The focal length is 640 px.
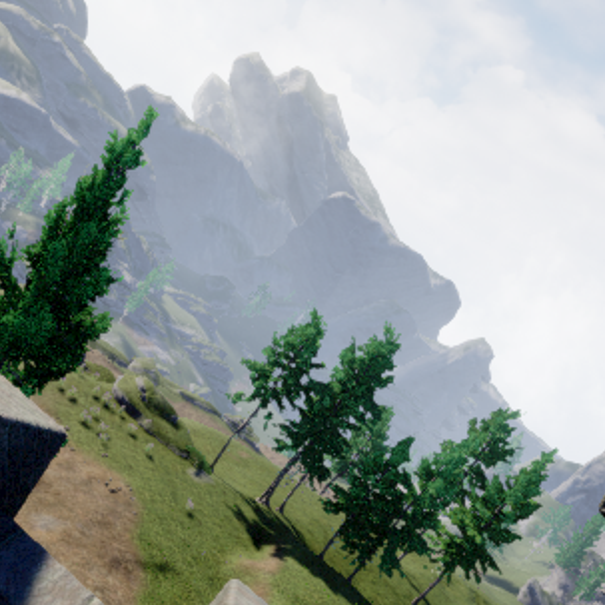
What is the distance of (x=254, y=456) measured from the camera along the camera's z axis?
50920 mm

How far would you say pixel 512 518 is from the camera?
39674 mm

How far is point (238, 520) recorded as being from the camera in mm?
36294

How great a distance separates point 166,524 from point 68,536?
6563 mm

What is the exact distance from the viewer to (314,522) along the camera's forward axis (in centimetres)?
4411

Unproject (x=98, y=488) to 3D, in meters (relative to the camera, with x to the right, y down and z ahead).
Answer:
(-10.19, 9.16, 30.21)

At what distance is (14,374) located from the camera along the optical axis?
33.4 ft

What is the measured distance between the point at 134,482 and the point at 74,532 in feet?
22.2

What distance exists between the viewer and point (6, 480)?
4.16 meters

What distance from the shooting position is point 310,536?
41502 millimetres

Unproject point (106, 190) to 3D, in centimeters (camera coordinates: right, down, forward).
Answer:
(-335, -187, 1036)

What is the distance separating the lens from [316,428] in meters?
38.4

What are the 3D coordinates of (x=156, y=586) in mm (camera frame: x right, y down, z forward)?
(-6491, 12310, 26983)

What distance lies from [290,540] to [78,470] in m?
13.2

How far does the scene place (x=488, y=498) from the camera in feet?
135
